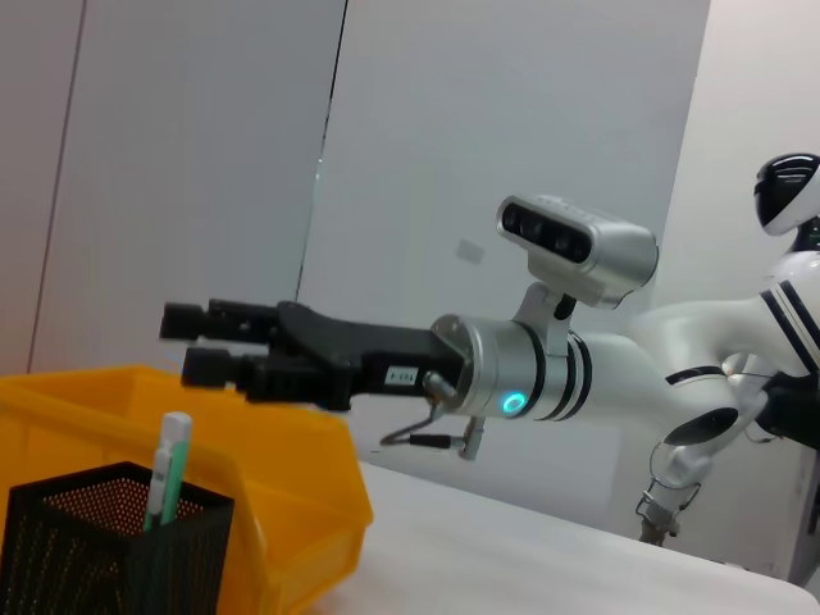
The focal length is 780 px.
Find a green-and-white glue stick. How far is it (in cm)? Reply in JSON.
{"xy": [168, 468], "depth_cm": 38.9}
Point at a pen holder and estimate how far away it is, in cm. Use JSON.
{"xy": [77, 540], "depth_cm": 33.2}
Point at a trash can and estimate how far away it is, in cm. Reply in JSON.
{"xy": [296, 475], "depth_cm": 55.7}
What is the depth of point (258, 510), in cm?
56.3
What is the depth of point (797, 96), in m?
2.498
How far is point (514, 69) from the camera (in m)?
0.883
